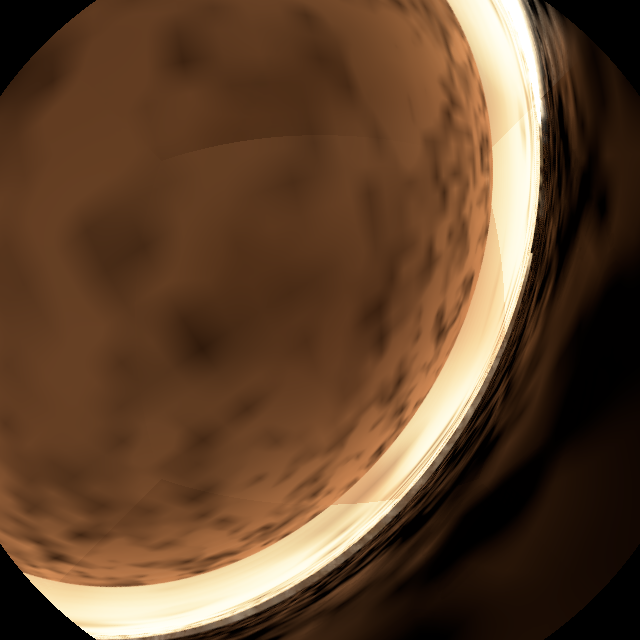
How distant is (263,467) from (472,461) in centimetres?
10.8

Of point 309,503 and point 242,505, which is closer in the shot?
point 242,505

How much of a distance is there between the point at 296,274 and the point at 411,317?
10.3 centimetres

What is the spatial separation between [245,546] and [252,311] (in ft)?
0.818

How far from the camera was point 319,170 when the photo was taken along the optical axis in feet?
0.220

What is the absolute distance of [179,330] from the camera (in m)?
0.058

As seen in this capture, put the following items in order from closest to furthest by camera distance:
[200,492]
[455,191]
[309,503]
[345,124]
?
1. [345,124]
2. [200,492]
3. [455,191]
4. [309,503]

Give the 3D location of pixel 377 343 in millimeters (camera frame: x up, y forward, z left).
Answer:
(-14, 133, -33)

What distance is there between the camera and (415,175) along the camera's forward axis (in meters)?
0.100

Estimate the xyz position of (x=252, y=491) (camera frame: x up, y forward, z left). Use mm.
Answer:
(-105, 114, 41)

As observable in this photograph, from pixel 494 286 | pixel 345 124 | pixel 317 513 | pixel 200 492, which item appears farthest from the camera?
pixel 317 513

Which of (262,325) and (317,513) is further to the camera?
(317,513)

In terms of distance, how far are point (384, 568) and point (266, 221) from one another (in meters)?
0.129

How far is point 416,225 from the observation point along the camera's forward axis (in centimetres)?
11.6

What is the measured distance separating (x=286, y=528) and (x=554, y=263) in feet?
1.083

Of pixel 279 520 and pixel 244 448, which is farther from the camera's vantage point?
pixel 279 520

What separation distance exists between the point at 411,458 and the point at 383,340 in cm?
10.7

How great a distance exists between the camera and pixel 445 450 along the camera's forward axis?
507mm

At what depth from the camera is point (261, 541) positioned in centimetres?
16.6

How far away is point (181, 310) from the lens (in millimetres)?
57

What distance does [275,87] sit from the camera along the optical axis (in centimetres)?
4.4

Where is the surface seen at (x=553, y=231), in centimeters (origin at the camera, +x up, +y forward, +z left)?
(6.7, 10.6, -17.8)

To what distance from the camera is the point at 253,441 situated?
96 mm
